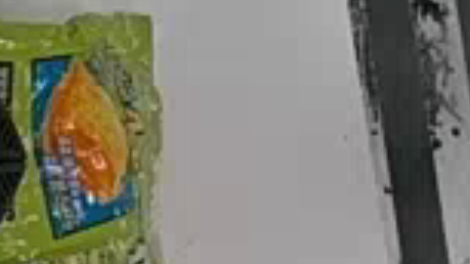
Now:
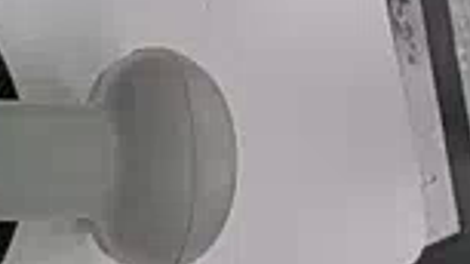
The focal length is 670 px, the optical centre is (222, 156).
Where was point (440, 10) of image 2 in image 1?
out of view
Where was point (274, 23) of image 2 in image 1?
out of view
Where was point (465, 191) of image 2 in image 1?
out of view
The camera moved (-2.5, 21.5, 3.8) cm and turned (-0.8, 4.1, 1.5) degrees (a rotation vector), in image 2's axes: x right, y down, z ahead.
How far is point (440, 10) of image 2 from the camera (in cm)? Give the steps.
In image 1: out of view, so can't triangulate
Depth ~ 282.3 cm
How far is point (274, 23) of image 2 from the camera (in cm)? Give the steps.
In image 1: out of view, so can't triangulate
Depth ~ 38.0 cm
